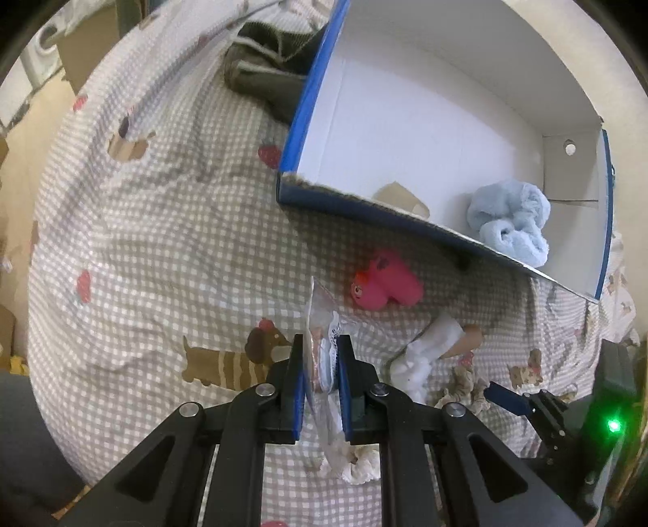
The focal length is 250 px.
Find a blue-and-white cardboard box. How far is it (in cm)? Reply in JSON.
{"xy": [444, 99], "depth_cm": 18.3}
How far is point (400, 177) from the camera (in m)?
0.192
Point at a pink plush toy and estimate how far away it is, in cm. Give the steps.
Pixel: (388, 279)
Edges: (361, 306), (408, 268)
Apparent size = √((408 - 361)² + (306 - 268)²) = 60 px
True size ≈ 4.0 cm
Distance = focal length · true size / apparent size = 250 · 4.0 / 60 = 16.7 cm
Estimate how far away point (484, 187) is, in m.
0.188
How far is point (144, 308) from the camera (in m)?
0.131
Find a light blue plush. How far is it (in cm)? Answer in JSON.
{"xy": [509, 213], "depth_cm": 17.1}
